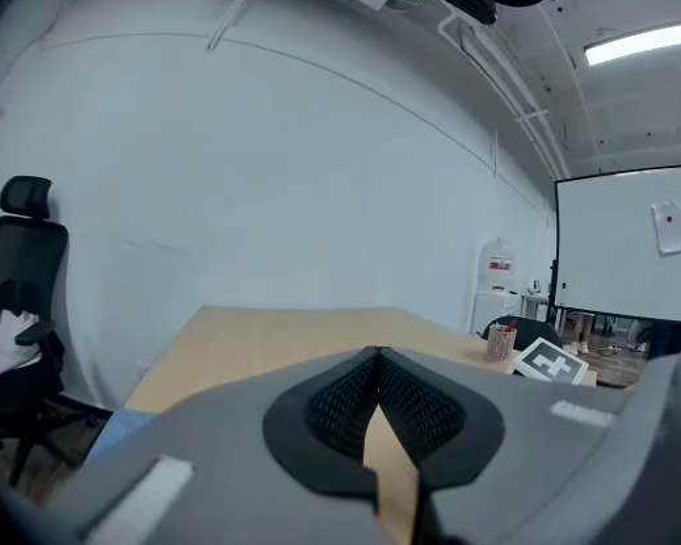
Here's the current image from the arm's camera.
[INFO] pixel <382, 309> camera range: 41.1 in
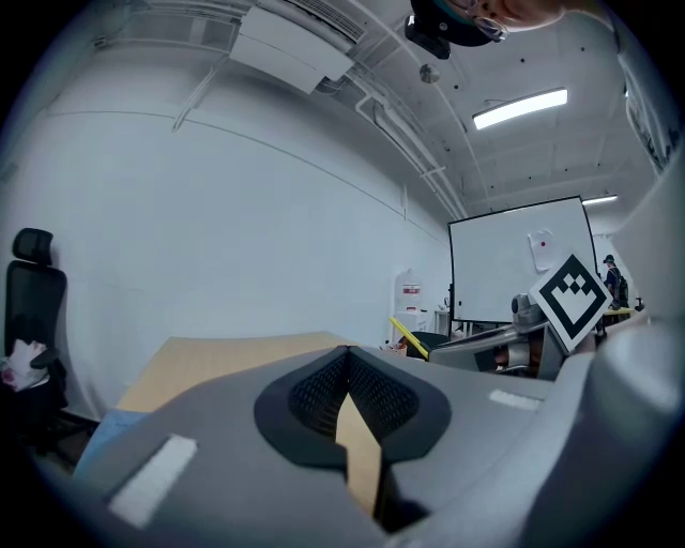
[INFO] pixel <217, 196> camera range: 29.2 in
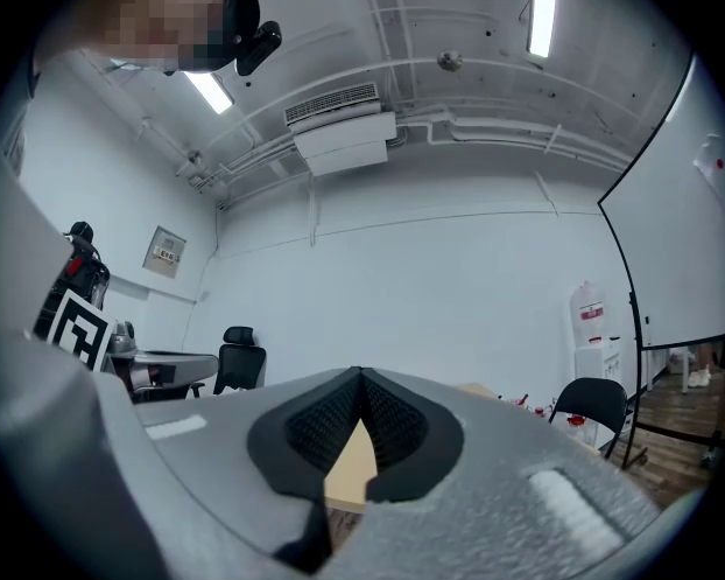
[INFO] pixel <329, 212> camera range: 65.8 in
